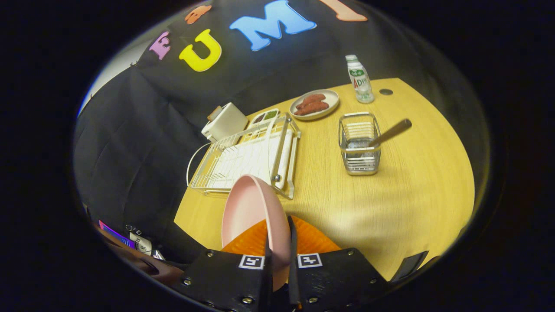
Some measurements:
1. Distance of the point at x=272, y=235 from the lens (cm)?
8.9
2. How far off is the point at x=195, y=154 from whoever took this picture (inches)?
38.3
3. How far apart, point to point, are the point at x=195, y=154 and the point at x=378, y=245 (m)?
1.193
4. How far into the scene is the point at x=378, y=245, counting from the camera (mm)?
146
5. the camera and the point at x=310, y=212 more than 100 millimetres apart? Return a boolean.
true
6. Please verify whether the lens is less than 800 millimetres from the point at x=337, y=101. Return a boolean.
true
